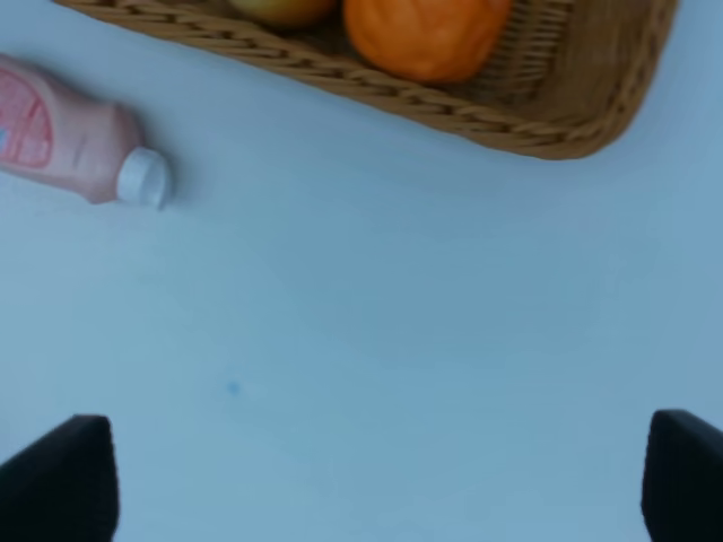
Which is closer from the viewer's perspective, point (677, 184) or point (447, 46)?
point (447, 46)

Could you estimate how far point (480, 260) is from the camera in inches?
14.30

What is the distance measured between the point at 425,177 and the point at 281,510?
0.629ft

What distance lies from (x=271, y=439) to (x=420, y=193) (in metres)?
0.15

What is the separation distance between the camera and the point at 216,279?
36.2 centimetres

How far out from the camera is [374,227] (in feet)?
1.19

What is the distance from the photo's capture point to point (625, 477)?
1.189 ft

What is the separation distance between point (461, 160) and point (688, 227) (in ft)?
0.41

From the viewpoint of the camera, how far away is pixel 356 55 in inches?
13.25

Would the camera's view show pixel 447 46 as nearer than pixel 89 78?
Yes

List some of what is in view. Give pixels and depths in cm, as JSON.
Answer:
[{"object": "pink bottle", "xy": [68, 148], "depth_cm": 32.9}, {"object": "tangerine", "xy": [425, 34], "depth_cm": 28.0}]

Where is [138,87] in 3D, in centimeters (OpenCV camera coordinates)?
(-11.6, -9.9, 36.0)

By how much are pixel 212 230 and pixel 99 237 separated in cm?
5.9

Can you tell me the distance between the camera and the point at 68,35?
35.9 cm

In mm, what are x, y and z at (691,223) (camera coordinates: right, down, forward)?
(176, -28, 364)

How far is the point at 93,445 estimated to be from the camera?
0.359 ft

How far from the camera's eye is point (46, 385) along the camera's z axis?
1.185 feet
